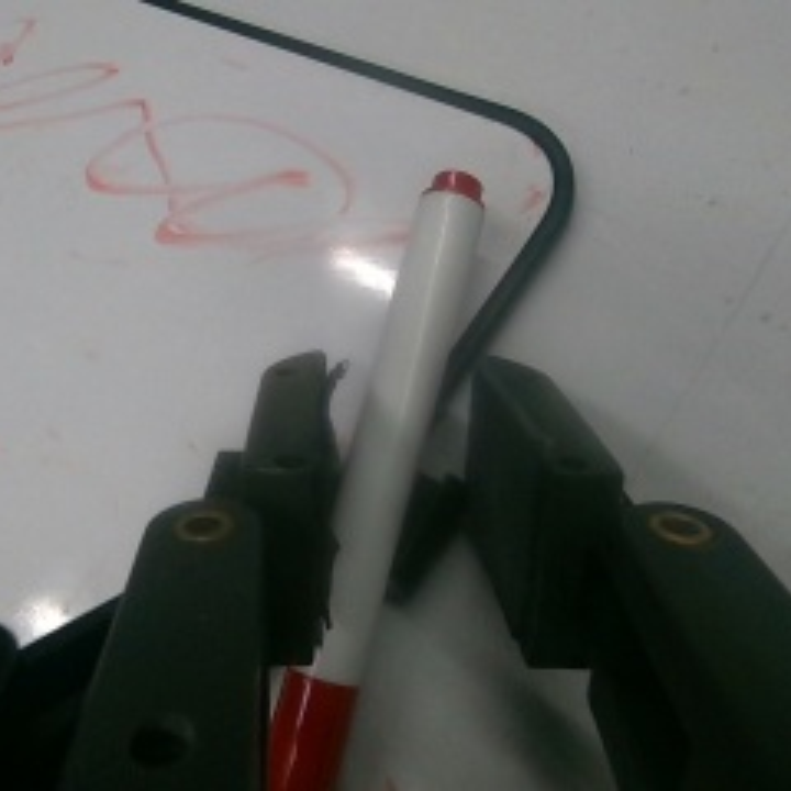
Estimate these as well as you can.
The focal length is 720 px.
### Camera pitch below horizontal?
65 degrees

